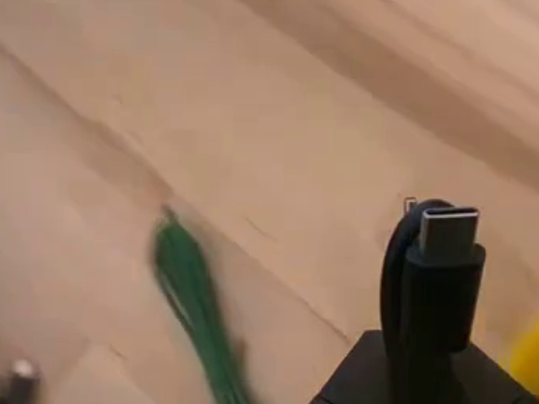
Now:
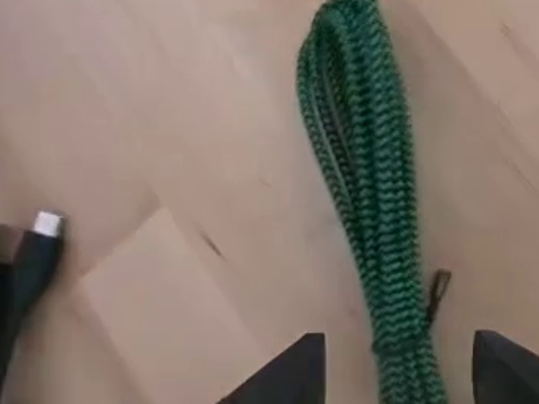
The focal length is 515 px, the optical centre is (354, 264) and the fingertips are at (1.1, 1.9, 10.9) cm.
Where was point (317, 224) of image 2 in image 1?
[173, 334]
